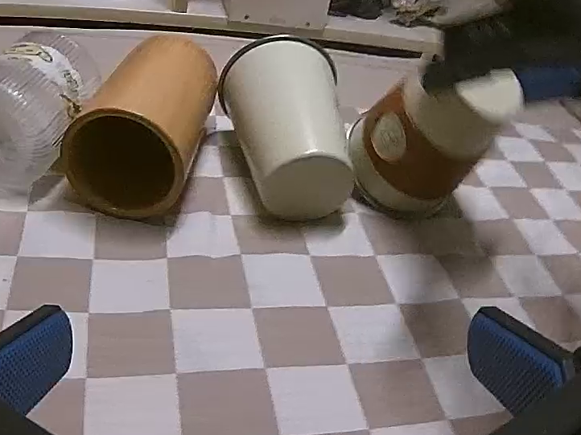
With the camera looking straight north, which compass direction, west or east, leads from the white cup seen at (278, 90) toward the tan cylindrical cup seen at (130, 148)?
=> west
Hit the tan cylindrical cup seen at (130, 148) from its right side, as seen in the image: would it move toward the picture's middle?
=> no
